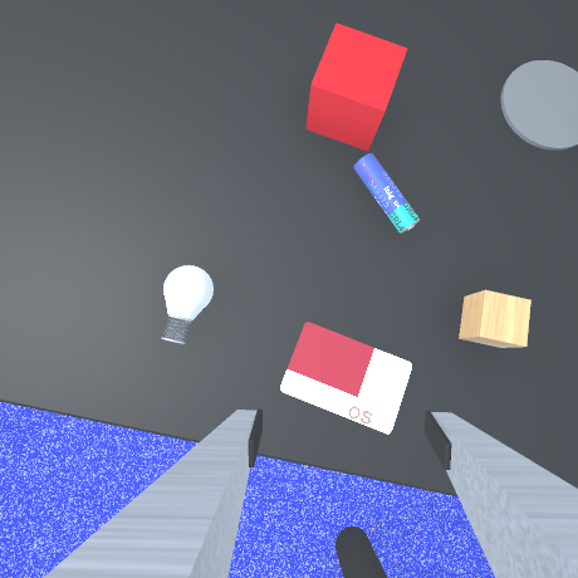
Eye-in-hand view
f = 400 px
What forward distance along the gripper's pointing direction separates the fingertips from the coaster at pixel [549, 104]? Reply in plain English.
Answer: 253 millimeters more.
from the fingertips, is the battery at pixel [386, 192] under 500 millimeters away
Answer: yes
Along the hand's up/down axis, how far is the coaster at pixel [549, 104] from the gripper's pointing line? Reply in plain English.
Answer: Roughly 161 millimeters up.
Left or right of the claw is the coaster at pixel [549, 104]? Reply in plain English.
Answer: Right, I think.
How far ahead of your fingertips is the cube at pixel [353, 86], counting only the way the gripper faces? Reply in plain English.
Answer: Something like 183 millimeters.
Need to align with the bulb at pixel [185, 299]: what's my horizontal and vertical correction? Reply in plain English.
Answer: You'd go 92 millimeters left and 8 millimeters up.
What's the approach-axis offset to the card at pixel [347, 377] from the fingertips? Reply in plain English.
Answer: 172 millimeters from the fingertips.
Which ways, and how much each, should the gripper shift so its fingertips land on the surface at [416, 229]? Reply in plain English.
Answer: 76 millimeters right, 54 millimeters up and 212 millimeters forward.
